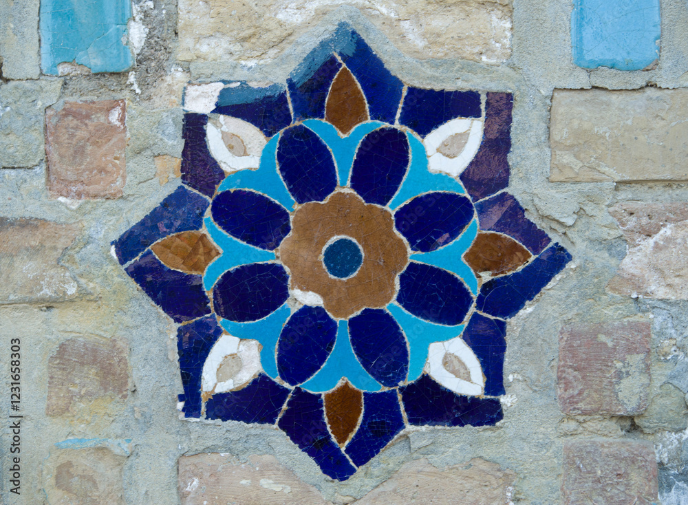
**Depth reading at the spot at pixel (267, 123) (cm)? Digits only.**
38.0

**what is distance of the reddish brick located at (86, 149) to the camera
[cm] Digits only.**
38.3

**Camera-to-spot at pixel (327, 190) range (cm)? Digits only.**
38.1

